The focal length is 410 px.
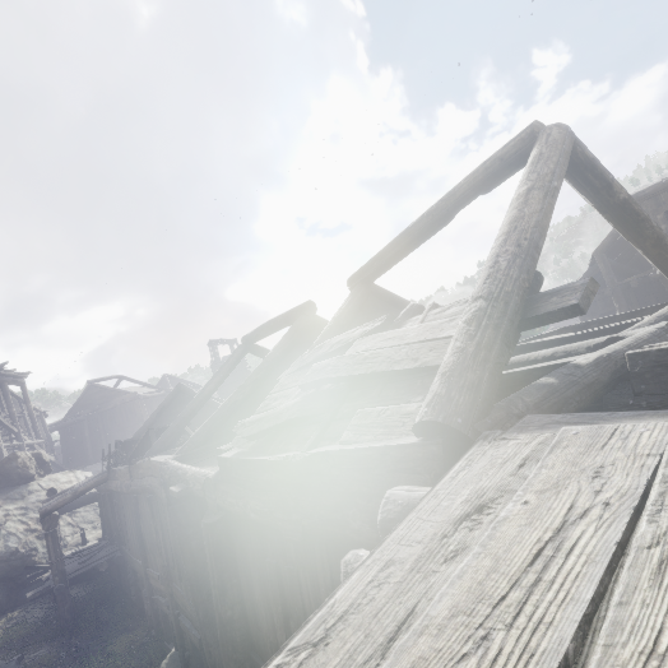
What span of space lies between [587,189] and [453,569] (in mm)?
6520

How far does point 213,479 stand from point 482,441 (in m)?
4.90

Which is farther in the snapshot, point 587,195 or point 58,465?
point 58,465

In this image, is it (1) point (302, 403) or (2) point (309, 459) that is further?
(1) point (302, 403)

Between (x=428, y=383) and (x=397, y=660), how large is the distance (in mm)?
2673

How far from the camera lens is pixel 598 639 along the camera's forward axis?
3.24 feet

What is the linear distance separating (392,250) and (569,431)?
6797 mm

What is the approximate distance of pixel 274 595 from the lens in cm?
490

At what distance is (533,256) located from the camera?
3909 millimetres

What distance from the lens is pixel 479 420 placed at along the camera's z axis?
2.77 metres

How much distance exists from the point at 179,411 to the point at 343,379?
19776 millimetres

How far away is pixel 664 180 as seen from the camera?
14944 mm

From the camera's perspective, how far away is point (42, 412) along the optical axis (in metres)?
36.2

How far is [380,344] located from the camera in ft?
16.3

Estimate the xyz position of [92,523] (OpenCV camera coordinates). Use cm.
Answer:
(-1415, 1110, 2320)

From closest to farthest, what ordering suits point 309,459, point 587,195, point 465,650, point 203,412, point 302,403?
1. point 465,650
2. point 309,459
3. point 302,403
4. point 587,195
5. point 203,412

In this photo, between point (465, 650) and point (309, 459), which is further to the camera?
point (309, 459)

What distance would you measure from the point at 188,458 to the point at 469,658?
8431mm

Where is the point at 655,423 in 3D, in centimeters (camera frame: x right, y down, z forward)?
(138, 39, 180)

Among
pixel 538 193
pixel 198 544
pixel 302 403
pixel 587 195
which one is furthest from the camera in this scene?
pixel 198 544

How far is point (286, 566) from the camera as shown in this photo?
463 centimetres

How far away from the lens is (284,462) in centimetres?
442

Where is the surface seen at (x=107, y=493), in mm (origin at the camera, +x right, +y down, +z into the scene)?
(-8711, 6171, 15279)
